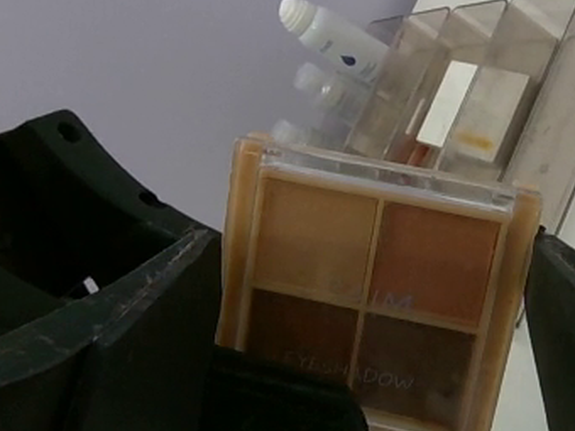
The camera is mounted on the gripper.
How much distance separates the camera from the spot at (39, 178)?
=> Approx. 0.200 m
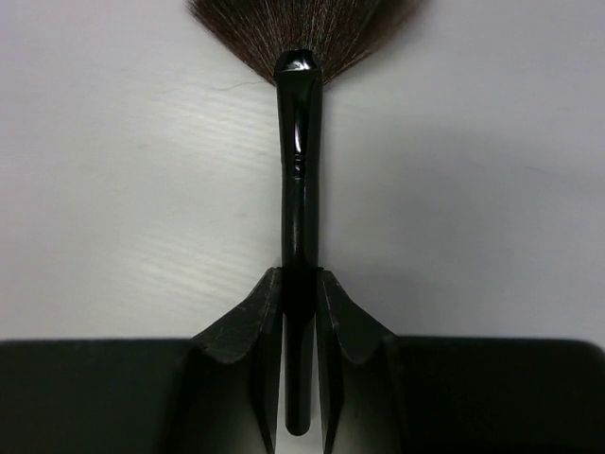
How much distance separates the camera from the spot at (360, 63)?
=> Approx. 0.138 m
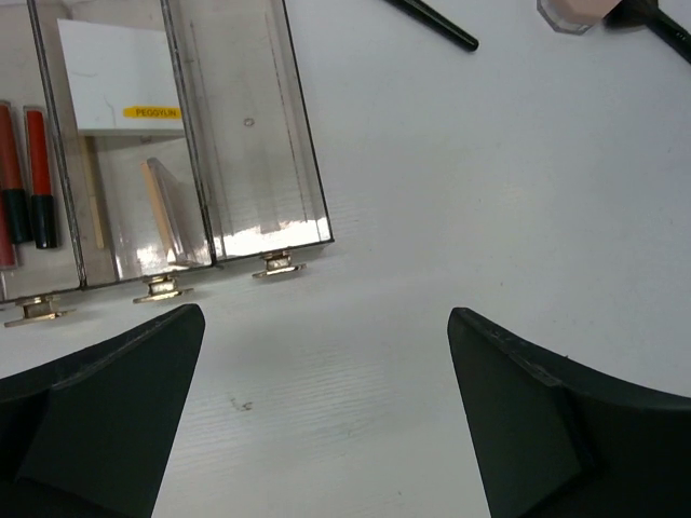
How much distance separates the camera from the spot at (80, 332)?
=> Approx. 0.308 m
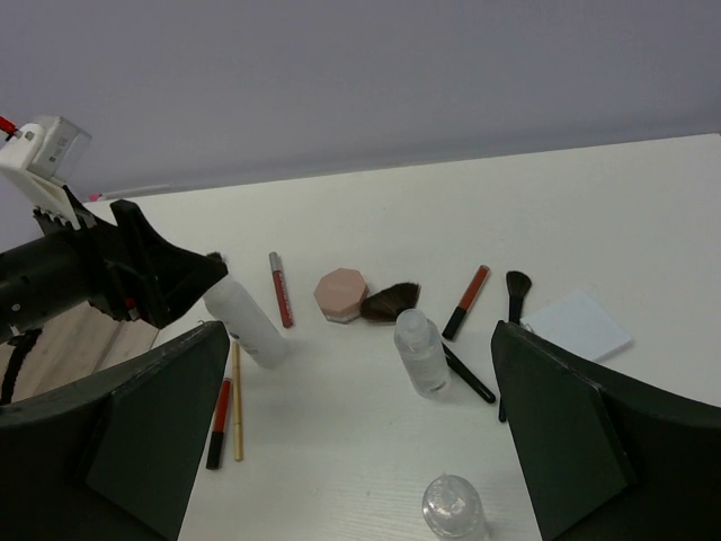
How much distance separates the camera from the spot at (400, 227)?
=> Approx. 0.613 m
